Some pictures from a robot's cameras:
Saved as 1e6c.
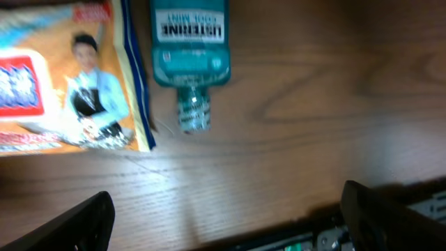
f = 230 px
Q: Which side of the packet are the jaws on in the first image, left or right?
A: Right
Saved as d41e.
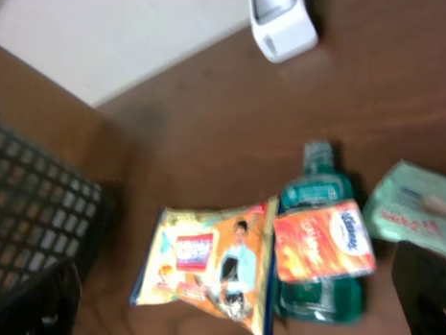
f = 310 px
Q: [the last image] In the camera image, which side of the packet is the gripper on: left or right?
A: Left
